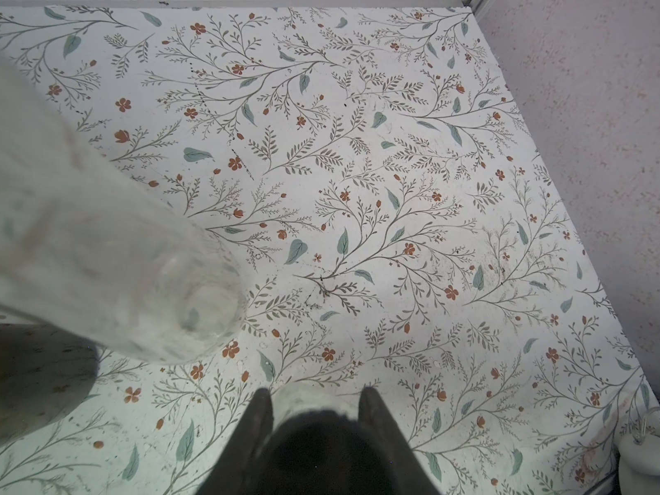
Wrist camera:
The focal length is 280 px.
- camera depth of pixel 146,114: 0.31 meters
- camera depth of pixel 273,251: 0.31 meters
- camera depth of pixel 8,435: 0.17 meters
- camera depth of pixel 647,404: 0.40 meters
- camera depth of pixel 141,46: 0.33 meters
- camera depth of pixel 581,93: 0.45 meters
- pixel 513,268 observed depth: 0.40 meters
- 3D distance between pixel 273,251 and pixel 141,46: 0.29 meters
